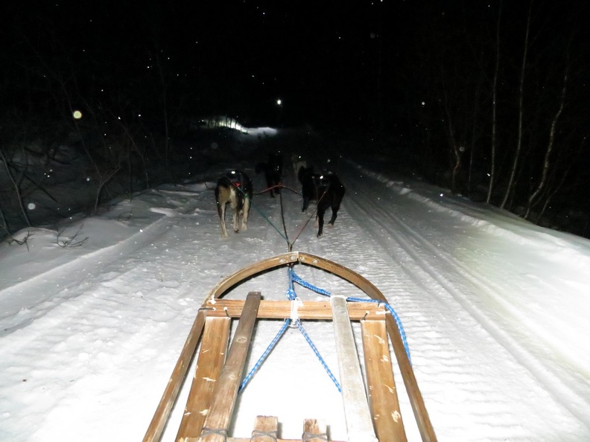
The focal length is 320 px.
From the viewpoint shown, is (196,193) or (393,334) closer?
(393,334)

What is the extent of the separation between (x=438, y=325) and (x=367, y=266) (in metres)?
1.63

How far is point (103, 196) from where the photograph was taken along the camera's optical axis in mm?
11375

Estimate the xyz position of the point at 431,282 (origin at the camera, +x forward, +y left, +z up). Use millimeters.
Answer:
(4383, -1881, -846)

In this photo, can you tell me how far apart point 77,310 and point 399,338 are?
341 cm

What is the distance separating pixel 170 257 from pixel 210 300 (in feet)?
10.1

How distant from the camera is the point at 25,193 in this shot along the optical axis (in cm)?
1002

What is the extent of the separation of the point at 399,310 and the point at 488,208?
7.30 metres

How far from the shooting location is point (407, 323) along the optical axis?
3488mm

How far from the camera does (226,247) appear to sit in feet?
19.1

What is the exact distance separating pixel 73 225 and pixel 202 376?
5914 millimetres

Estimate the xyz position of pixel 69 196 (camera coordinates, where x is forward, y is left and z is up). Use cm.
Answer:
(1110, 786, 84)

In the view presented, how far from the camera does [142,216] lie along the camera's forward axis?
7.42 metres

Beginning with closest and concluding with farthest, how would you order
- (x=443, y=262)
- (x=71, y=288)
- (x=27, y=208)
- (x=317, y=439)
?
(x=317, y=439) → (x=71, y=288) → (x=443, y=262) → (x=27, y=208)

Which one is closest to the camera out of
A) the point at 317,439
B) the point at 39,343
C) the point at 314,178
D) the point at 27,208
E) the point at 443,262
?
the point at 317,439

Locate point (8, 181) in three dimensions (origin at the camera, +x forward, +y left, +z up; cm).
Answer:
(1043, 938, 128)

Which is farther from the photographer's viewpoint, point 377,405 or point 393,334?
point 393,334

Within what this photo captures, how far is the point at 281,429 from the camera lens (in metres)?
2.23

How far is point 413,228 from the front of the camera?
695 centimetres

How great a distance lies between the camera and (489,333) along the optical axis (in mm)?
3268

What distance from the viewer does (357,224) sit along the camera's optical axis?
734 cm

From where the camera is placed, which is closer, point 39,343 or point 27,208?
point 39,343

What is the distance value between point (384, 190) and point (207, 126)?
823 inches
